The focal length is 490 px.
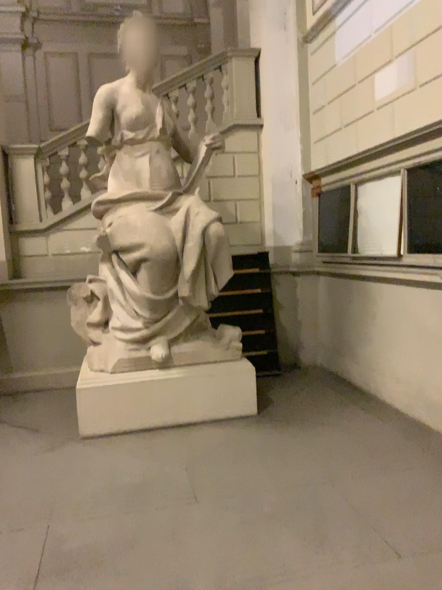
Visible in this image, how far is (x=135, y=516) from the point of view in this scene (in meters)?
2.96

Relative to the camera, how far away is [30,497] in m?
3.26

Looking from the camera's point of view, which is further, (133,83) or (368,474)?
(133,83)

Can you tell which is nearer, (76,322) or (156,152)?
(156,152)

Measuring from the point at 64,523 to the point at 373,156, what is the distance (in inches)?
152

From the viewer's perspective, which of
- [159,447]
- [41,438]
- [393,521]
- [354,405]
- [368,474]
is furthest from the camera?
[354,405]

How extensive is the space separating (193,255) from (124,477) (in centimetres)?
178

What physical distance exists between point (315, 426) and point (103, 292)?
2278mm

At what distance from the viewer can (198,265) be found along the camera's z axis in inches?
164

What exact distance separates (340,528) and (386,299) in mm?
2380

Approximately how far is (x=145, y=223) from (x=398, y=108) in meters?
2.34

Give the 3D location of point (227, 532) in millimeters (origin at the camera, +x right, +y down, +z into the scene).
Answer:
(44, 1362, 2744)

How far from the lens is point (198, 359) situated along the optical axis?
14.7 ft

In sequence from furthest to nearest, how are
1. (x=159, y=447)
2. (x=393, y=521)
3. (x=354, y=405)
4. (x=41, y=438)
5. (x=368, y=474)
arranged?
(x=354, y=405) > (x=41, y=438) > (x=159, y=447) > (x=368, y=474) > (x=393, y=521)

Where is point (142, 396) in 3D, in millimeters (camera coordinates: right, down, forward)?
(-673, 939, 4273)

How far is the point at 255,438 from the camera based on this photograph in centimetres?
409

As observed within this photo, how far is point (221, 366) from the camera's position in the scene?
14.6 feet

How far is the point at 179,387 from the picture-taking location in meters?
4.33

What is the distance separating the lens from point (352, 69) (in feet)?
16.1

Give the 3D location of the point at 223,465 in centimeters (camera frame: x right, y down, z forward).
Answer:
(2, 130, 360)

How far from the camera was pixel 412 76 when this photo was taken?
3.94 meters

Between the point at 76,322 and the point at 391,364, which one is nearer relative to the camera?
the point at 391,364

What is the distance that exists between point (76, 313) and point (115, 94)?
6.91 feet
